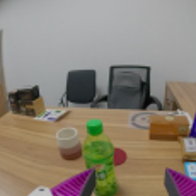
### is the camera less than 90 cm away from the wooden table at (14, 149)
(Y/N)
Y

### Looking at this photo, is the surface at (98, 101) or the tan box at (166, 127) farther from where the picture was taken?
The surface at (98, 101)

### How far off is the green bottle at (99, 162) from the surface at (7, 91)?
Approx. 262.8 cm

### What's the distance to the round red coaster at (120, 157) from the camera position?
Approx. 44.6 cm

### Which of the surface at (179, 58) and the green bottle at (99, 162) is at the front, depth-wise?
The green bottle at (99, 162)

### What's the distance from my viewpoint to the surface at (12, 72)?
Approx. 216.4 cm

